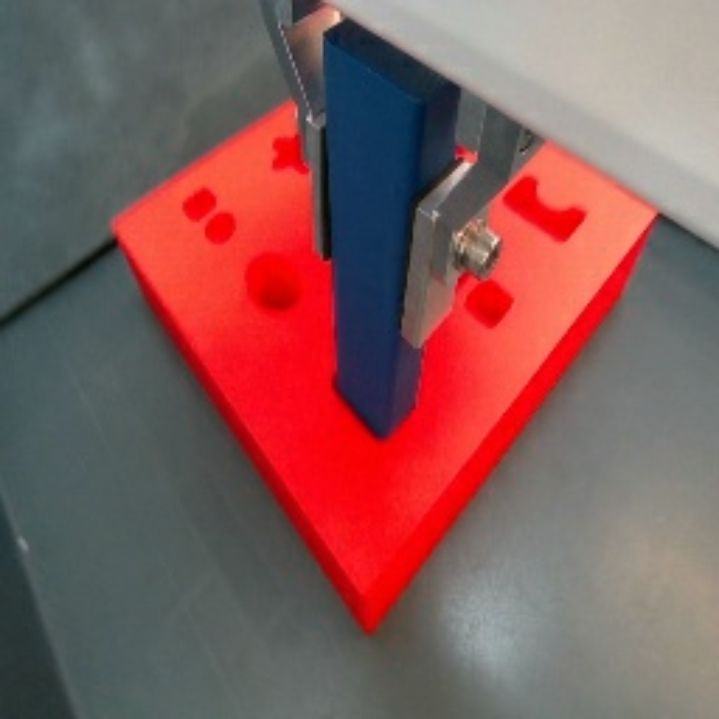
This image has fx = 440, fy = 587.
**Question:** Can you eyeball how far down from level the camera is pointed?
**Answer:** approximately 52°

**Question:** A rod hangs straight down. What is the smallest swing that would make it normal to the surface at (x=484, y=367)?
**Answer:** approximately 1°

